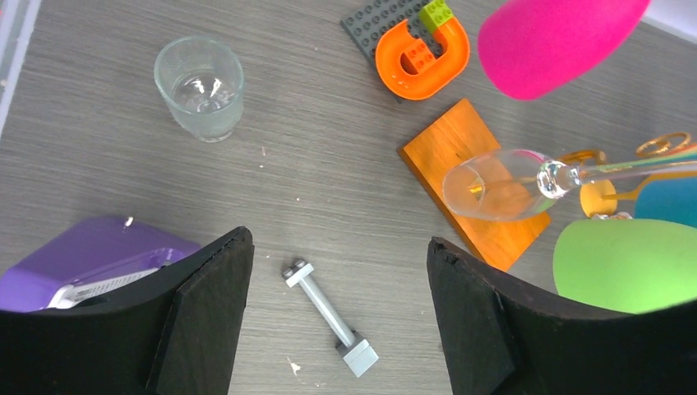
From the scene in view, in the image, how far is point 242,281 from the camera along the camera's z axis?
13.2 cm

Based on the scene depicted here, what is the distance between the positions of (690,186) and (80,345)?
0.40 metres

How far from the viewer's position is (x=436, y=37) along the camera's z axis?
18.55 inches

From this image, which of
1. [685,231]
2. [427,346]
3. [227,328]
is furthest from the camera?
[427,346]

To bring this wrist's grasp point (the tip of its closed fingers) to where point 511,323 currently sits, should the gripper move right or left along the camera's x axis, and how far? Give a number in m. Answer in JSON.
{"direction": "right", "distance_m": 0.038}

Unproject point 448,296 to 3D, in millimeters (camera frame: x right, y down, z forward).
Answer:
(33, 33, 118)

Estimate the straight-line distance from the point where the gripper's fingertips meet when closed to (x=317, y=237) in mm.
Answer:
271

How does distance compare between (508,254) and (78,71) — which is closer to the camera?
(78,71)

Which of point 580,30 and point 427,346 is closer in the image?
point 580,30

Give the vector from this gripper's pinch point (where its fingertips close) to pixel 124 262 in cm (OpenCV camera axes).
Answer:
(-15.2, 2.6, 9.4)

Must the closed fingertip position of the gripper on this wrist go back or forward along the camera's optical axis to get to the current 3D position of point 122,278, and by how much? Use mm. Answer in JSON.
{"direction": "forward", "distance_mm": 85}

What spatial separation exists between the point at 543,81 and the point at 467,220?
0.710 ft

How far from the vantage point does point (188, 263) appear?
10.2 centimetres

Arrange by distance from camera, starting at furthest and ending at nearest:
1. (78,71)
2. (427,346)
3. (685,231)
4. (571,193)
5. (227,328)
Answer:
(571,193), (427,346), (78,71), (685,231), (227,328)

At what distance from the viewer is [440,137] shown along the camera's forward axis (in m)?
0.45

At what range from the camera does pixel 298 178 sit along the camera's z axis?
41.7 cm

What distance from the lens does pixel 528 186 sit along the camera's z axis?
24.4 cm

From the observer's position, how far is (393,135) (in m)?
0.46

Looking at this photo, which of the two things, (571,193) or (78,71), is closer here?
(78,71)

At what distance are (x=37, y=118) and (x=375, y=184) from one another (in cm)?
36.0

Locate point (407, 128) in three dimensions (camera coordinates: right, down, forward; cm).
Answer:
(7.7, -9.1, 46.3)

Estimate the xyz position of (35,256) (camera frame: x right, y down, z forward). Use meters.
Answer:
(-0.176, 0.032, 0.197)

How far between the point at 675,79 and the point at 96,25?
88.4 cm

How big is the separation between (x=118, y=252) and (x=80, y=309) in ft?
0.71

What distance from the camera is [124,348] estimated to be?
0.06 metres

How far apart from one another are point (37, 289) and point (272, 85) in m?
0.31

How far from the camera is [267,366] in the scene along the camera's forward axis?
1.273ft
